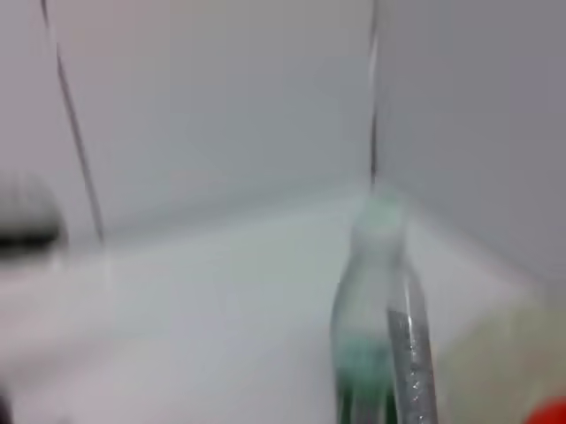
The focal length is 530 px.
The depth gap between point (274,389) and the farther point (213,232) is 25.4 centimeters.
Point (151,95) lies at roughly 67.1 centimeters from the camera.
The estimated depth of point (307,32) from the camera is 70.7 centimeters.
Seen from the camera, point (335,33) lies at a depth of 72.1 centimeters.
